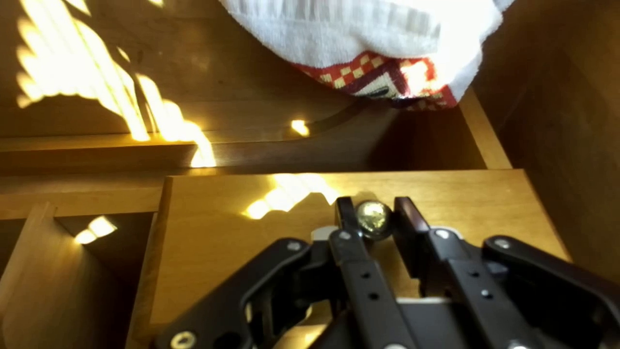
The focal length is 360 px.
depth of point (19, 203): 21.4 centimeters.
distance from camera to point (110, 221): 22.4 centimeters.
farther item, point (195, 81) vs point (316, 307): Point (195, 81).
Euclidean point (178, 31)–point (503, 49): 28.8 centimeters.
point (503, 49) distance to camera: 32.7 centimeters.
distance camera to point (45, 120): 36.1 centimeters.
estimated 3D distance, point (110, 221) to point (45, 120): 21.6 centimeters.
